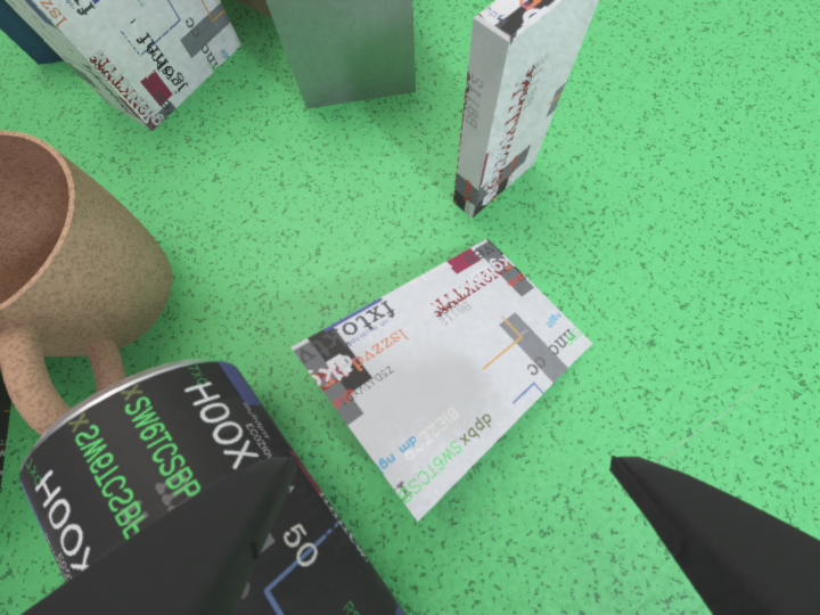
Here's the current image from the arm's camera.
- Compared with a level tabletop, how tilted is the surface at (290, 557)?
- ~47 degrees
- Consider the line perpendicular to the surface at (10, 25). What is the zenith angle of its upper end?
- ~90 degrees
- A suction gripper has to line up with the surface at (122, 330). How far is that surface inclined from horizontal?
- ~80 degrees
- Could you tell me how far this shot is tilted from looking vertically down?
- ~18 degrees
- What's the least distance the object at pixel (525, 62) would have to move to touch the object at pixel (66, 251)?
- ~13.5 cm
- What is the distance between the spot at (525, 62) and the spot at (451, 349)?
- ~9.7 cm
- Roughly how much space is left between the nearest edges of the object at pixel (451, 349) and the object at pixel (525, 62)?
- ~1.3 cm
